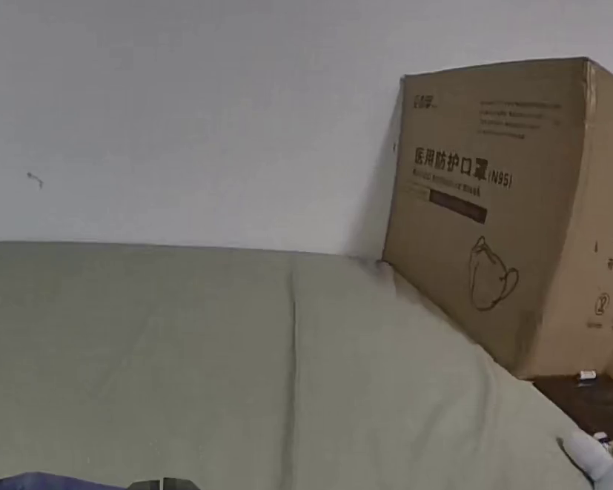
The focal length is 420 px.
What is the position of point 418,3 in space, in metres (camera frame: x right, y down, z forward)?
(0.348, -0.645, 1.042)

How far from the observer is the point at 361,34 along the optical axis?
40.35 inches

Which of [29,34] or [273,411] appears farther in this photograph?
[29,34]

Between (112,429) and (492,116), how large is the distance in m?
0.802

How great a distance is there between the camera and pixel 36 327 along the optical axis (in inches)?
19.70

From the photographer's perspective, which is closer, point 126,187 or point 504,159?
point 504,159

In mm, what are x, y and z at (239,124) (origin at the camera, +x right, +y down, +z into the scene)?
(-148, -293, 1001)

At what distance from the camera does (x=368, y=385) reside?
1.724ft

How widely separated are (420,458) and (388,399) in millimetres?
105

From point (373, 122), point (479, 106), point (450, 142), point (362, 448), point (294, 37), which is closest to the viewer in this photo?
point (362, 448)

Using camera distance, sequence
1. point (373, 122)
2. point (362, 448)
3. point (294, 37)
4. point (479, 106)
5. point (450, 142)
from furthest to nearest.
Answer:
point (373, 122) → point (294, 37) → point (450, 142) → point (479, 106) → point (362, 448)

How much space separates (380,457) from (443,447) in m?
0.086

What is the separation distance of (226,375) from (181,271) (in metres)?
0.383

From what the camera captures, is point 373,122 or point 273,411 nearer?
point 273,411

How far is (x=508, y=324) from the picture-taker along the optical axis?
68.4 cm

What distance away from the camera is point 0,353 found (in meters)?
0.415

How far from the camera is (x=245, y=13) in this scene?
0.934 m

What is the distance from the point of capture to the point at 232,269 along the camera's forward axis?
884mm

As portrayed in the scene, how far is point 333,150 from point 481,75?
427mm

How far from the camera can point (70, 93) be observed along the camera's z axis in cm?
86.0

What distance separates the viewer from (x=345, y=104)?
1.061 m

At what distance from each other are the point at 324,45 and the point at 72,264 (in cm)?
79.7

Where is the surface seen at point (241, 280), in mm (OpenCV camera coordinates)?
(-126, 69, 818)
